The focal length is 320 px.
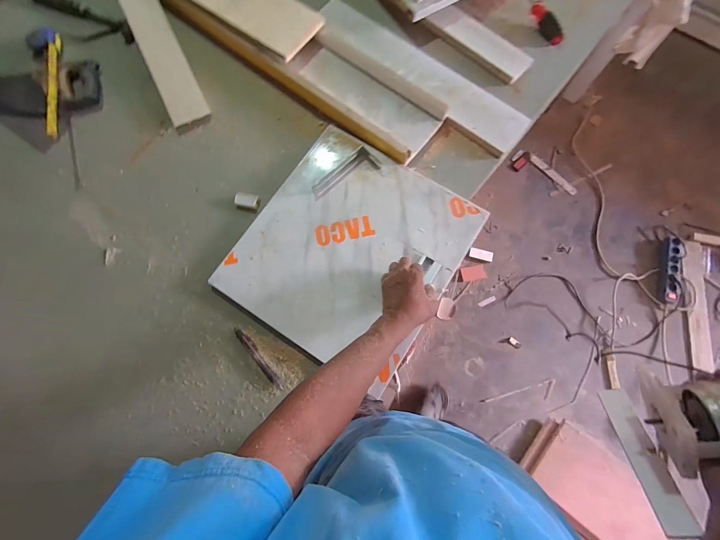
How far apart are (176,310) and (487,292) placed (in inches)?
49.24

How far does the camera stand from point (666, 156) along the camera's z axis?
153.5 cm

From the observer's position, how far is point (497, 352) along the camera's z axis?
1379 millimetres

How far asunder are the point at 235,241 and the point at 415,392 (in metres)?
1.02

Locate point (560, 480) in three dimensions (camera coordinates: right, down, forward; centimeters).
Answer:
(80.8, 85.0, 127.7)

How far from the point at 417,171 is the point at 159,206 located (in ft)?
1.81

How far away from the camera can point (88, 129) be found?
73.9 centimetres

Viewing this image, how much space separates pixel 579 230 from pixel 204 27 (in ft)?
5.46

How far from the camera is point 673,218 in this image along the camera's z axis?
60.12 inches

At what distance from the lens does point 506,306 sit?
1.42m

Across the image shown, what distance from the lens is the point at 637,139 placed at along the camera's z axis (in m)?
1.58

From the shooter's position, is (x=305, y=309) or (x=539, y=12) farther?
(x=539, y=12)

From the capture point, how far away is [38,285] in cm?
96.6

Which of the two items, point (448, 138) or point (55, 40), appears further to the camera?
point (55, 40)

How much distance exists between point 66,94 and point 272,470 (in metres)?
0.96

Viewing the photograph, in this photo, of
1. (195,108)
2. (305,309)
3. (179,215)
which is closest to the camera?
(305,309)

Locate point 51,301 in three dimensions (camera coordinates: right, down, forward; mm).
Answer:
(-987, 102, 1011)

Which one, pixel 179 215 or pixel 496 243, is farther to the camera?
pixel 496 243

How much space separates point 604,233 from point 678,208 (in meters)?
0.41

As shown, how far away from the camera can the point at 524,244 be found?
150.1cm

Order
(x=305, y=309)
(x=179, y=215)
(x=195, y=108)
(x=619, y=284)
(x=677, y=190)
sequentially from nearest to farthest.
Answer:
(x=305, y=309) → (x=179, y=215) → (x=195, y=108) → (x=619, y=284) → (x=677, y=190)

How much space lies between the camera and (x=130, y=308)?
0.61 meters

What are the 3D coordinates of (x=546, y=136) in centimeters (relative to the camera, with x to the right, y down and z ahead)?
(100.7, -71.9, 170.7)
